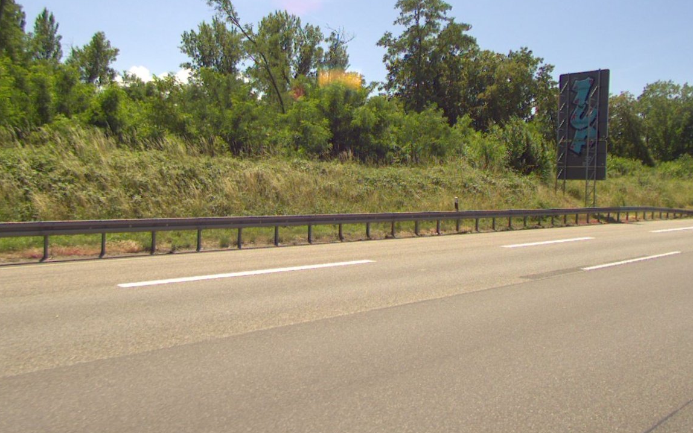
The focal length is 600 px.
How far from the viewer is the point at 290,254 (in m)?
14.3

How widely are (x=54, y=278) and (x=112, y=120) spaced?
17.3 metres

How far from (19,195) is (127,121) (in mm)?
12414

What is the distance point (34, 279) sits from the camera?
9.74 metres

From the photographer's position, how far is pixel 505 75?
66034 millimetres

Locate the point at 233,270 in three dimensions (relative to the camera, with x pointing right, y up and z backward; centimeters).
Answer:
(-216, -99, -1129)

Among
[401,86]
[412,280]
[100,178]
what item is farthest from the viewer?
[401,86]

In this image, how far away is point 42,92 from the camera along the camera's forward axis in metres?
22.9

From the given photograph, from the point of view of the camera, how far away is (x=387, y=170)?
26.9m

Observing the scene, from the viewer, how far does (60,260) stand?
41.8ft

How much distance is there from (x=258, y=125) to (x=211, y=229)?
672 inches

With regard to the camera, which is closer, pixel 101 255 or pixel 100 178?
pixel 101 255

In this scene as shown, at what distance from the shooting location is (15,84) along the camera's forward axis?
77.7ft

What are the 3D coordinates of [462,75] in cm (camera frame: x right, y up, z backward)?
(1200, 1423, -6339)

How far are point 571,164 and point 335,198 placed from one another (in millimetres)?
21607

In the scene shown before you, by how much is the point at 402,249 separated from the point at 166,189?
724 centimetres

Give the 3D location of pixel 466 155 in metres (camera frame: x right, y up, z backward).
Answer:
(7.27, 3.61, -37.19)

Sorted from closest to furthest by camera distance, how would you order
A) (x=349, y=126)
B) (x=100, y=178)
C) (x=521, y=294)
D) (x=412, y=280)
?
(x=521, y=294), (x=412, y=280), (x=100, y=178), (x=349, y=126)

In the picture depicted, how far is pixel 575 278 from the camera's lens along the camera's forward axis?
10910 millimetres

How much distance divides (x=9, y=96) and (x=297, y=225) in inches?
572

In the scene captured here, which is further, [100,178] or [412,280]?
[100,178]

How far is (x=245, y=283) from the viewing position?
9678 mm
